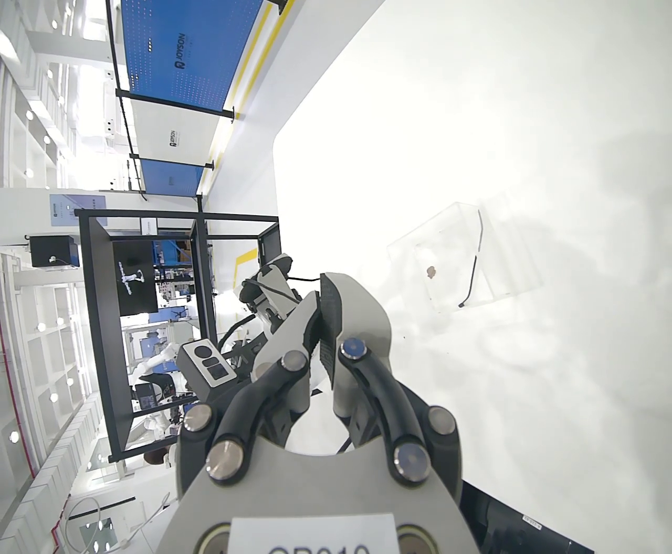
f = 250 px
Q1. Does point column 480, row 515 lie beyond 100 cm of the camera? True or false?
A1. false

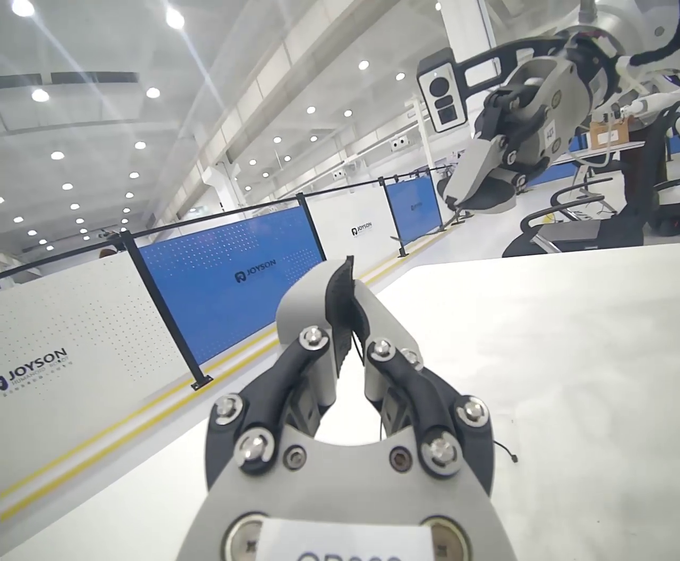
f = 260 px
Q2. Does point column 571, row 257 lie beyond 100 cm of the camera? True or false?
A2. false

